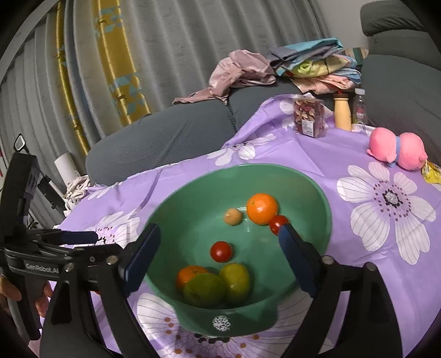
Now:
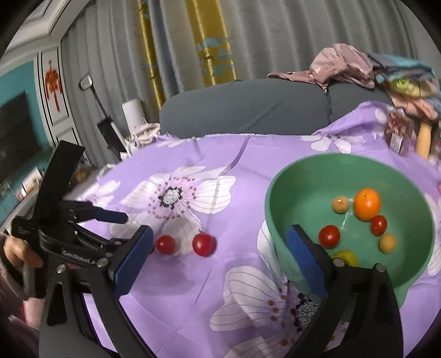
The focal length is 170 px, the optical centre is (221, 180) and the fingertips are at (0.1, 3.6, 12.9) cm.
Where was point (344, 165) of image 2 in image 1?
[227, 179]
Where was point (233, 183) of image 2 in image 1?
[138, 224]
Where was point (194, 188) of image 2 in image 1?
[113, 235]
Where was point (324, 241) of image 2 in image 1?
[215, 258]
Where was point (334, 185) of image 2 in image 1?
[226, 199]
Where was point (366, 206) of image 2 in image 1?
[257, 212]
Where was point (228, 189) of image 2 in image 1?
[135, 230]
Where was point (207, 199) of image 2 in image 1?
[122, 242]
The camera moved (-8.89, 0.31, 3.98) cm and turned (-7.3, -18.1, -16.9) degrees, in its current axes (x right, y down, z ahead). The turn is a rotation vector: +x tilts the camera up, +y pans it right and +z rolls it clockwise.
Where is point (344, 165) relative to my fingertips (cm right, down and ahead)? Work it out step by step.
Match in image 1: (227, 179)
Lens distortion: too large to triangulate
Depth ≈ 20.2 cm
Right of the camera ≈ 18.2 cm
Down from the camera ≈ -2.1 cm
Offset = (right, down, depth) - fingertips = (18.2, -2.1, 20.2) - (0.1, 3.6, 12.9) = (18.1, -5.7, 7.3) cm
Between the fingers? no
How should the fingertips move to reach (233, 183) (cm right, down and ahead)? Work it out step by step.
Match in image 1: (138, 224)
Lens distortion: too large to triangulate
Depth ≈ 27.9 cm
Right of the camera = (x - centre x) * depth / focal length = (233 - 221) * 27.9 / 170 = 2.0 cm
Down from the camera = (y - centre y) * depth / focal length = (183 - 180) * 27.9 / 170 = 0.5 cm
Offset = (right, down, depth) - fingertips = (2.0, 0.5, 27.9) - (0.1, 3.6, 12.9) = (1.9, -3.1, 15.0) cm
Between the fingers? no
